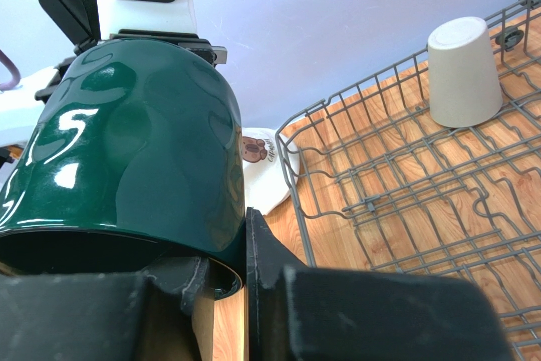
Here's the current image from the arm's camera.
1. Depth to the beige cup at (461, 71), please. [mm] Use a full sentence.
In this image, the depth of the beige cup at (461, 71) is roughly 405 mm.
